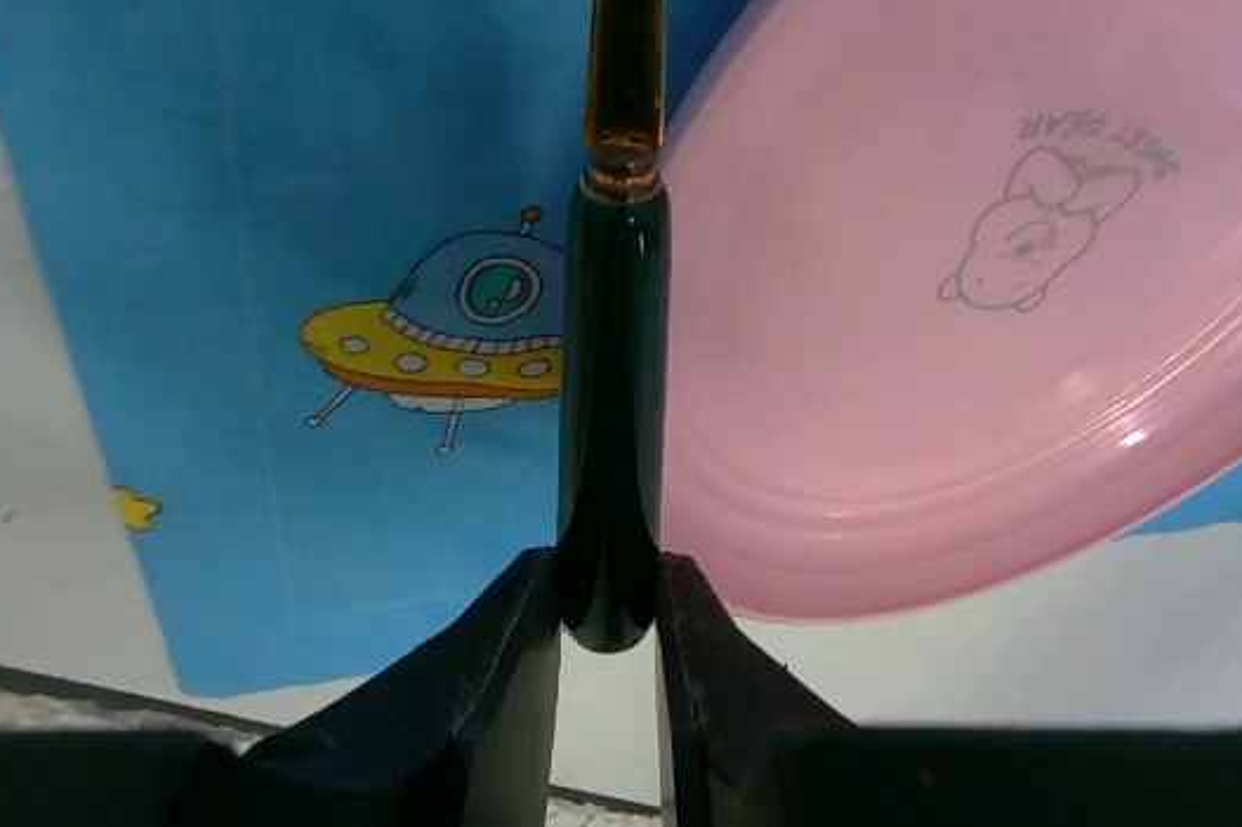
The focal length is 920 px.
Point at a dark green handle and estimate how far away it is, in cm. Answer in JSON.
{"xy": [618, 246], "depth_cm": 9.5}
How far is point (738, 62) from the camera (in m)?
0.123
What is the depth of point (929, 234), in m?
0.173
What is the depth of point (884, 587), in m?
0.237
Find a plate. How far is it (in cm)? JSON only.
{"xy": [1038, 163], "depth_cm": 16.9}
